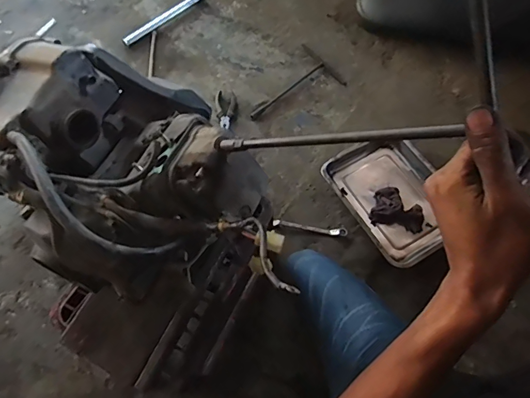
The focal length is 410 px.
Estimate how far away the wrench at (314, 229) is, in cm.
108.9
